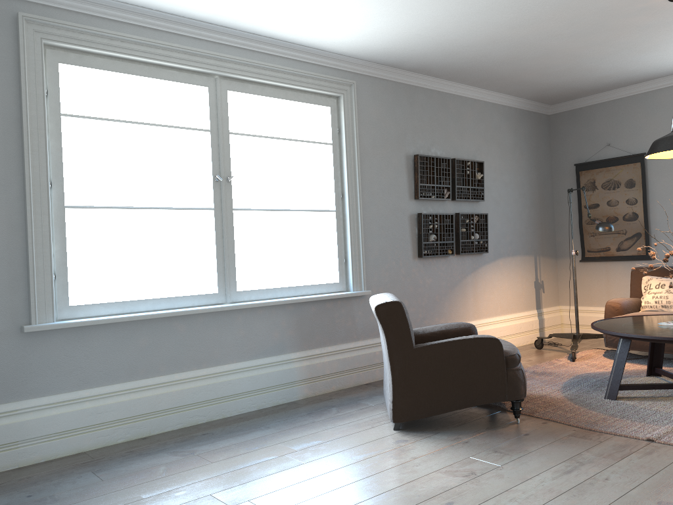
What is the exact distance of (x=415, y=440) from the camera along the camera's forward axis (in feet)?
11.0

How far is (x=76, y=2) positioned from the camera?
139 inches

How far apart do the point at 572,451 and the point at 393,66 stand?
3.50 metres

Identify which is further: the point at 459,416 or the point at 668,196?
the point at 668,196

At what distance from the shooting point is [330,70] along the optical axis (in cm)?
484

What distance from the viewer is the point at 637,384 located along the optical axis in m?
3.98

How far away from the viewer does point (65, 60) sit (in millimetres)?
3545

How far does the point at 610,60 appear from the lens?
5.33 m

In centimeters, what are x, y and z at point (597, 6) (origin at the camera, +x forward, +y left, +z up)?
(410, -184, 170)

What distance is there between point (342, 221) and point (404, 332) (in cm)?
163

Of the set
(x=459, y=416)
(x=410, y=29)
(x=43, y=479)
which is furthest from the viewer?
(x=410, y=29)

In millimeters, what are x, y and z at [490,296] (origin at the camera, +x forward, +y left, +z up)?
(6122, -1619, -499)

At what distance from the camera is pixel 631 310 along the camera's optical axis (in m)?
5.38

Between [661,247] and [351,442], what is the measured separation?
14.6ft

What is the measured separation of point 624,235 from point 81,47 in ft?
18.2

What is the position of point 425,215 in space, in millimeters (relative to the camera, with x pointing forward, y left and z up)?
(5412, -827, 310)

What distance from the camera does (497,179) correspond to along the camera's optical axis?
628 centimetres

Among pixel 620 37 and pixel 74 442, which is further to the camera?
pixel 620 37

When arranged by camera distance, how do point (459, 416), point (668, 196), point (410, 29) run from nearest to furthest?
point (459, 416) → point (410, 29) → point (668, 196)

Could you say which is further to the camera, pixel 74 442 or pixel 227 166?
pixel 227 166

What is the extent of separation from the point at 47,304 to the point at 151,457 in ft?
3.49

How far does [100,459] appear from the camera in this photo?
10.8 ft

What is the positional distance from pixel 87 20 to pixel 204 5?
723mm
